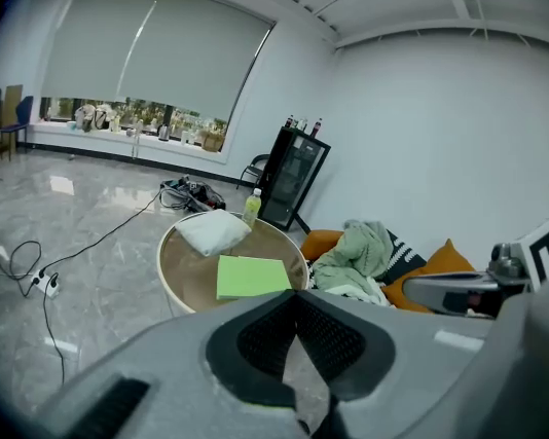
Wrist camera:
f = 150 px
Verify: pixel x=228, y=183 has smaller depth from the camera than pixel x=261, y=209.
[A] No [B] Yes
Answer: A
Which has the larger depth value, pixel x=233, y=169 or pixel x=312, y=215?
[A] pixel x=312, y=215 [B] pixel x=233, y=169
Answer: B
How far is pixel x=361, y=132 from me, looking through this camera?
[A] 0.69 metres [B] 1.33 metres
Answer: B
What distance is pixel x=421, y=122 from the camera at?
[A] 0.79 metres [B] 1.68 metres
Answer: A
what is distance of pixel x=377, y=154 to the camera
[A] 0.57 metres [B] 1.15 metres
Answer: B
